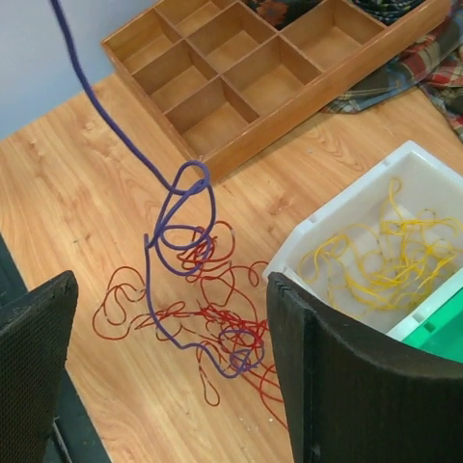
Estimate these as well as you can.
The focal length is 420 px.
If the end effector travels 20 centimeters straight along where it's pointed, does it stop short of the wooden divider tray seen at column 231, row 77?
Yep

Does the wooden divider tray seen at column 231, row 77 lie left or right of the jaws? Reply in plain English.
Measured against the claw, the wooden divider tray seen at column 231, row 77 lies right.

